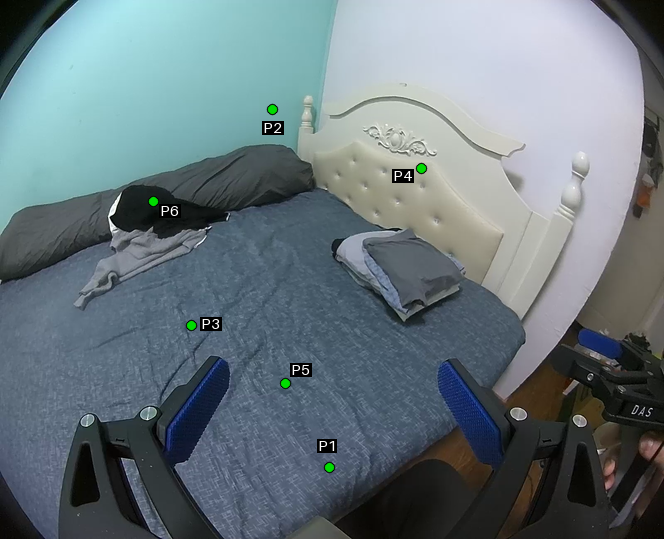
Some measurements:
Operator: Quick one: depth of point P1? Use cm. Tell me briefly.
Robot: Looks like 35.1 cm.
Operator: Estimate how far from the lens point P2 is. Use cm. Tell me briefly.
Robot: The depth is 119.3 cm.
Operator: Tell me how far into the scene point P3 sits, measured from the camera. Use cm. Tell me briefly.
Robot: Roughly 57.4 cm from the viewpoint.
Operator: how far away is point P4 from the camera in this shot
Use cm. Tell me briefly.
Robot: It's roughly 85.1 cm from the lens.
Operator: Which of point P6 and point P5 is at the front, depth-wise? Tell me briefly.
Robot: That would be point P5.
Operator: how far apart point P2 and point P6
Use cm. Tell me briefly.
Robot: Looks like 85.6 cm.
